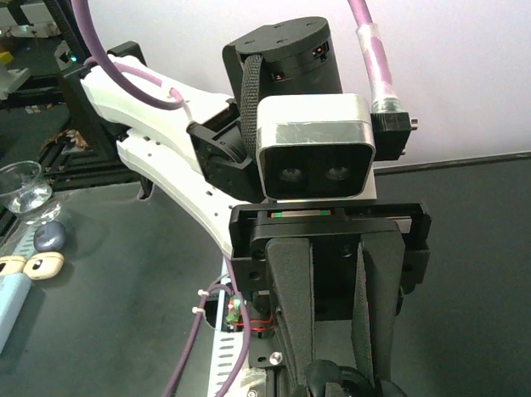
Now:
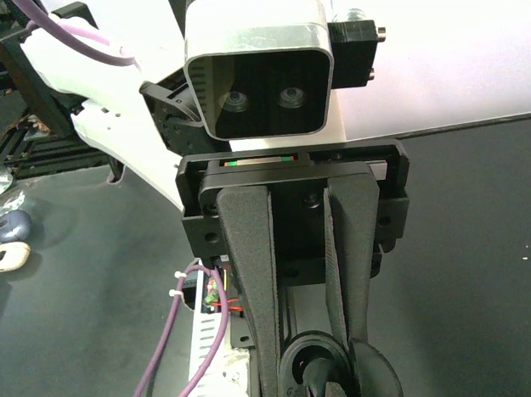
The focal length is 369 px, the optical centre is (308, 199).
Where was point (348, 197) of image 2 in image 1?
[378, 251]
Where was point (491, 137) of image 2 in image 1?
[508, 174]
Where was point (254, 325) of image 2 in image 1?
[294, 359]
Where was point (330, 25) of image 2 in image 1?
[372, 117]
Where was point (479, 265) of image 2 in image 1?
[492, 300]
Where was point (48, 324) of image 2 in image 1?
[78, 332]
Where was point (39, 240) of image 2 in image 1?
[72, 251]
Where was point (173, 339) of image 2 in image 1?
[194, 355]
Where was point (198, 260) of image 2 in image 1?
[221, 281]
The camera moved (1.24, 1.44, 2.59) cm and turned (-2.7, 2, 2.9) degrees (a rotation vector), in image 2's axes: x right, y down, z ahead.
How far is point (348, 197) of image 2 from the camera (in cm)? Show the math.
Match in image 1: (378, 251)
Lens distortion: small
Corrected for the turn = (378, 251) rotated by (2.7, -2, -2.9) degrees = (366, 230)
Parallax in y = 230 - 197 = 33 px
Pixels from centre = 230 - 199 = 31 px
Depth = (focal length · move down - pixels from centre · move ahead) / parallax = (369 · 1.44 - 31 · 2.59) / 33 = (531.36 - 80.29) / 33 = 451.07 / 33 = 13.7 cm
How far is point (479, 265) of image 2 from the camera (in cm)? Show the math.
Match in image 1: (492, 300)
Lens distortion: small
Corrected for the turn = (492, 300) rotated by (2.7, -2, -2.9) degrees = (479, 271)
Parallax in y = 271 - 265 = 6 px, too small to triangulate
Depth ≈ 48.0 cm
